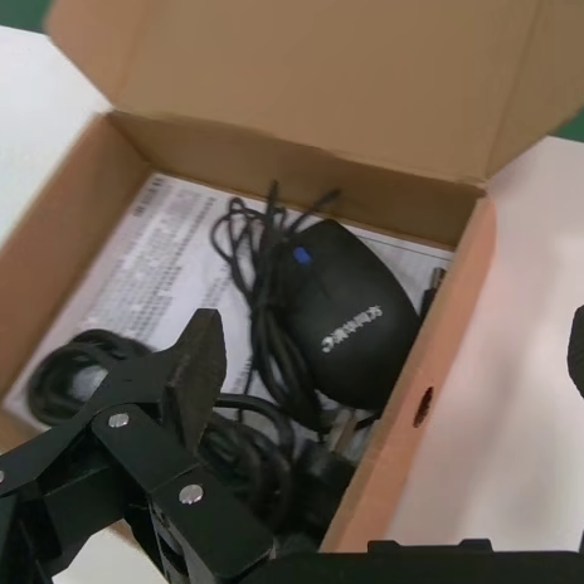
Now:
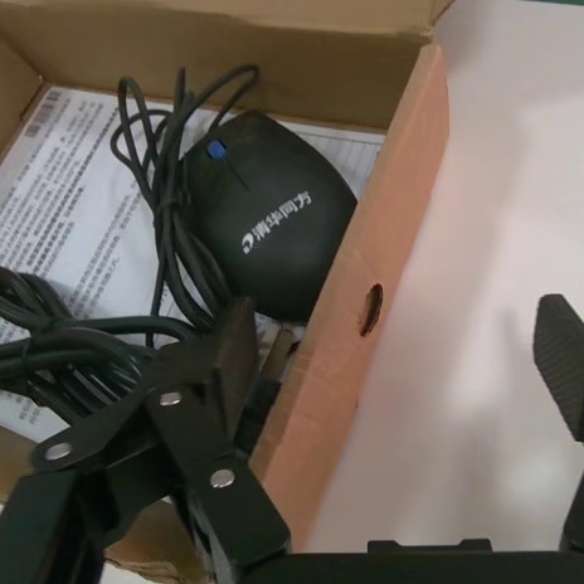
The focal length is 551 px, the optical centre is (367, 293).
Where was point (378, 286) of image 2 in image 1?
[430, 388]
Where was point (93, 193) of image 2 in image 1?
[190, 272]
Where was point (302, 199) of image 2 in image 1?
[374, 311]
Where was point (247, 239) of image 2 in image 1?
[327, 341]
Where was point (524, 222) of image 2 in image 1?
[555, 336]
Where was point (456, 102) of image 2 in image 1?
[503, 224]
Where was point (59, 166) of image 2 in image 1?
[160, 245]
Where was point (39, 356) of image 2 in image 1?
hidden
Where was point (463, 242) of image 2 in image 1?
[502, 348]
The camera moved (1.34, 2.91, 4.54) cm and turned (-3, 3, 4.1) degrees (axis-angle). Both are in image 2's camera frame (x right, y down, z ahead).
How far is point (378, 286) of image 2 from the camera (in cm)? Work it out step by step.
Match in image 1: (430, 388)
Lens distortion: small
Without the rotation = (430, 388) rotated by (3, -3, -4.1) degrees = (406, 355)
Parallax in y = 355 - 286 = 69 px
Pixels from centre = 355 - 293 = 62 px
Depth = (focal length × move down - pixels from centre × move ahead) / parallax = (551 × 2.91 - 62 × 4.54) / 69 = (1603.41 - 281.48) / 69 = 1321.93 / 69 = 19.2 cm
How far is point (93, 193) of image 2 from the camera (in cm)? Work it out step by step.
Match in image 1: (190, 272)
Lens distortion: small
Without the rotation = (190, 272) rotated by (3, -3, -4.1) degrees = (155, 256)
Parallax in y = 256 - 193 = 63 px
Pixels from centre = 256 - 293 = -37 px
Depth = (focal length × move down - pixels from centre × move ahead) / parallax = (551 × 2.91 - (-37) × 4.54) / 63 = (1603.41 - (-167.98)) / 63 = 1771.39 / 63 = 28.1 cm
